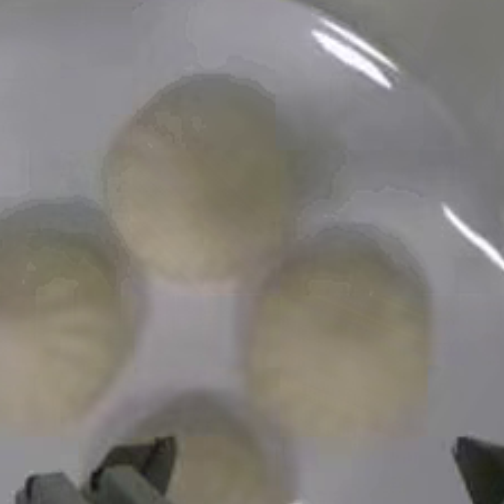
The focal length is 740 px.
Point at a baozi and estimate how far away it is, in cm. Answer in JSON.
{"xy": [341, 332], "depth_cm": 30.7}
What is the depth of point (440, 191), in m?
0.308
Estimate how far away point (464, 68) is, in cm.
33.3
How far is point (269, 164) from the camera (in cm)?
30.7
